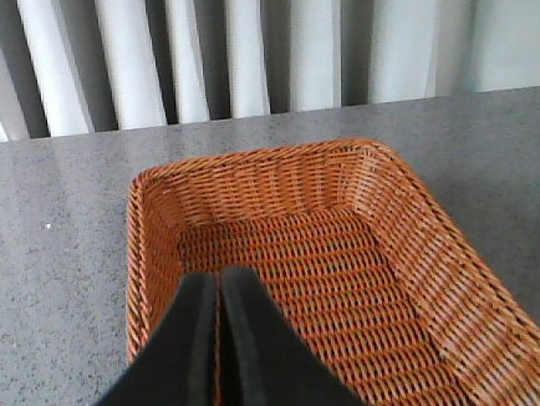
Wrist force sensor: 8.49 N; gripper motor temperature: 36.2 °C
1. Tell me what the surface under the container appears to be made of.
It looks like a speckled stone or stone-effect laminate.
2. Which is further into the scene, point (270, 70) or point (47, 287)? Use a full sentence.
As for point (270, 70) and point (47, 287), the farther away is point (270, 70).
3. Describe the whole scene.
An orange-brown woven basket with nothing visible inside sits on a grey speckled surface. Behind it is a row of pale vertical strips with dark gaps between them. Dark gripper fingers reach in from the bottom edge of the photo.
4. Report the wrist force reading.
The wrist force sensor reads 8.49 N.
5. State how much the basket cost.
I can't tell the basket's price from a photo.
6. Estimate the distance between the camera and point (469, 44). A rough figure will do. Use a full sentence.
The picture puts point (469, 44) at a depth of 31 in.
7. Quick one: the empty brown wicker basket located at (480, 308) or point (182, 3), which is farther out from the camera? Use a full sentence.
Of the two, point (182, 3) and the empty brown wicker basket located at (480, 308), the farther is point (182, 3).
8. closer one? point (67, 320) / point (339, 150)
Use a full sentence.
Comparing how far point (67, 320) and point (339, 150) are from the camera, the nearer is point (67, 320).
